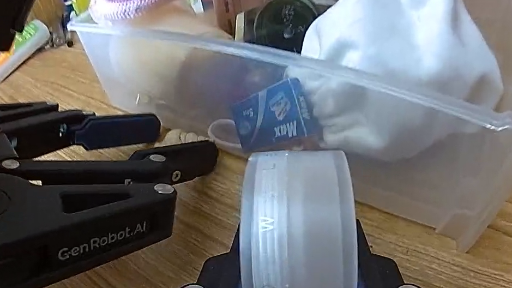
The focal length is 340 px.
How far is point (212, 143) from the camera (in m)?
0.169
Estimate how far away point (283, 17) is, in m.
0.168
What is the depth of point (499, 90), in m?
0.128
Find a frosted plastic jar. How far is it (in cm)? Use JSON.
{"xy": [300, 243], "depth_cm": 8.5}
